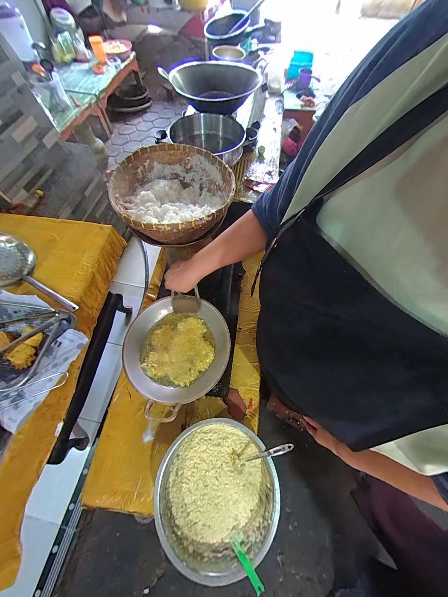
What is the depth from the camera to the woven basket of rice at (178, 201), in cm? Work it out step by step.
Edges: (107, 192), (235, 192)
True size across the view ≈ 37.8 cm
Size in pixels = 235 − 107 = 128 px
Focal length ≈ 200 px
Distance from the camera = focal length × true size / size in pixels = 200 × 37.8 / 128 = 59.1 cm
